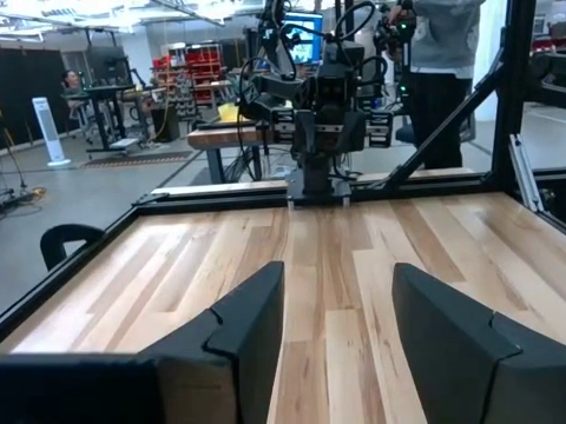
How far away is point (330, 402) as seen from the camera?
0.295m

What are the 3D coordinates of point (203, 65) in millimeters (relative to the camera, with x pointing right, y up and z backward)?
(-920, 1708, -4523)

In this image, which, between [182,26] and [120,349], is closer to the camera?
[120,349]

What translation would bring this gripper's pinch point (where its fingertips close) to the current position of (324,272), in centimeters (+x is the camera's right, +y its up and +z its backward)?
(3.6, -5.8, -38.2)

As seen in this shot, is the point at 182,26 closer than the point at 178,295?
No

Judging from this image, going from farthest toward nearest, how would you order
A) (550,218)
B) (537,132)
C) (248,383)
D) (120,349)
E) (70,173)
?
(70,173) → (537,132) → (550,218) → (120,349) → (248,383)

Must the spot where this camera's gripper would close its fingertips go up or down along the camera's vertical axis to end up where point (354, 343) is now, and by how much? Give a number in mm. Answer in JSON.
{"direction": "down", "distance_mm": 104}

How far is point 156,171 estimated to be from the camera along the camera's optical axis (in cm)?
405.9

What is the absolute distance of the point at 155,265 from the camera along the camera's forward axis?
566 millimetres

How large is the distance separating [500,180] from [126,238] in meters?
0.691

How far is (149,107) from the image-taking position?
473.4 cm

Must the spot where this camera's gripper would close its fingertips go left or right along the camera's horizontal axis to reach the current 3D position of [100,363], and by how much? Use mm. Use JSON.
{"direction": "left", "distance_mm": 35}

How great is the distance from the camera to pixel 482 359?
0.194ft

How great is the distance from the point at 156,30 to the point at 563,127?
14.980ft

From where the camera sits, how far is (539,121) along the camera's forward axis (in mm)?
3673

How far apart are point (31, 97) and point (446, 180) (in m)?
5.192

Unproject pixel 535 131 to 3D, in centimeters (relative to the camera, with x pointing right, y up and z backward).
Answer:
(234.9, 75.2, -336.6)

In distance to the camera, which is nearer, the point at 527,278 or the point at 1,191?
the point at 527,278

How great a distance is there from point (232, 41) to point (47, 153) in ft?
8.550

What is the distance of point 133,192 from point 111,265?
3083 millimetres

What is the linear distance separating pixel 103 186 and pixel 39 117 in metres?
1.452

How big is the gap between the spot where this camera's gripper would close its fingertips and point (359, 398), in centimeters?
23.0

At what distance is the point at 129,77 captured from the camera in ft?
15.409

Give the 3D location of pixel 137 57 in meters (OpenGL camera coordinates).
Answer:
(-1.785, 1.909, -4.830)

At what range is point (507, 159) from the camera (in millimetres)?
680

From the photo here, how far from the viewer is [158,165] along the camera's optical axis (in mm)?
4228

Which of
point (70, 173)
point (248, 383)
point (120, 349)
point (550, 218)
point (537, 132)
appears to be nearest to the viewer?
point (248, 383)
